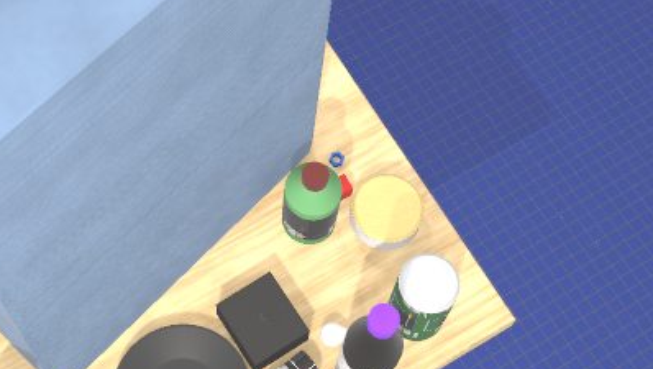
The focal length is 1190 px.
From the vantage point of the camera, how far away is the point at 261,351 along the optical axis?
4.294 ft

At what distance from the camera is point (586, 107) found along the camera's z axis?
2.33 m

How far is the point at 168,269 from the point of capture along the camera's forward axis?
1.31 meters

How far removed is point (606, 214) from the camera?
225.0 cm

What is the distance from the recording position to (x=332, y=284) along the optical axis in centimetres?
138.5

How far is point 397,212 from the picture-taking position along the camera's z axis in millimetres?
1386

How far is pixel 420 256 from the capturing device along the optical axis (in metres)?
1.28
